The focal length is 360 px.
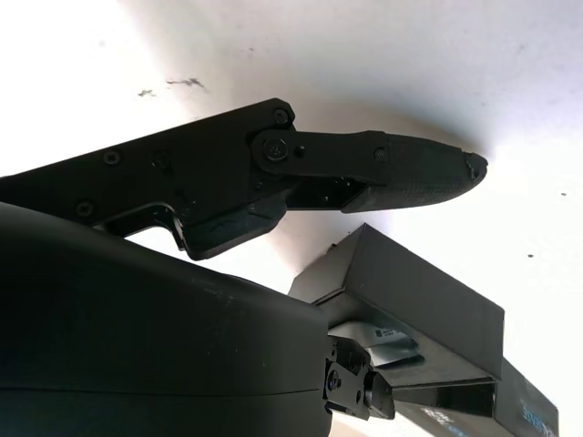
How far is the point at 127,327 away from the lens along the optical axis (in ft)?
0.179

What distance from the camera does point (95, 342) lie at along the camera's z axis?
0.051 m

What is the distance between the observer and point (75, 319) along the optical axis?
0.163 feet

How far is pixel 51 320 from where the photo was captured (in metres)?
0.048

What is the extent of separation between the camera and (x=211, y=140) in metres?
0.082

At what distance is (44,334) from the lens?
47mm

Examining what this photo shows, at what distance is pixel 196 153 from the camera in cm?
8.0
